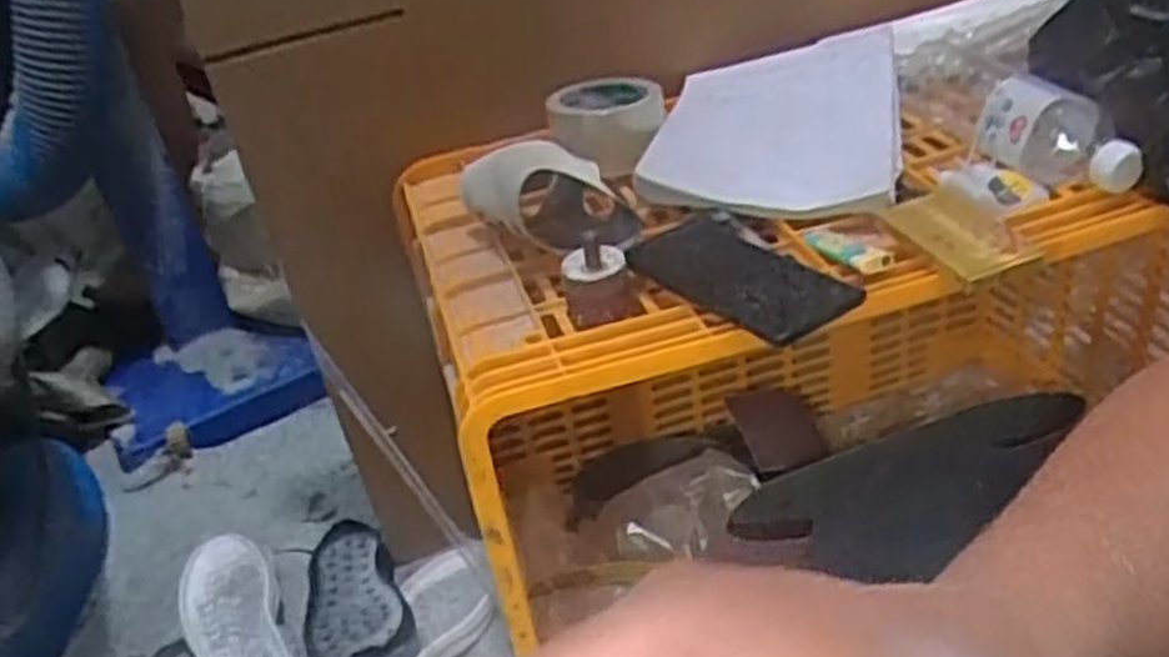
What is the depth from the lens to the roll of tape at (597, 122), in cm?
83.5
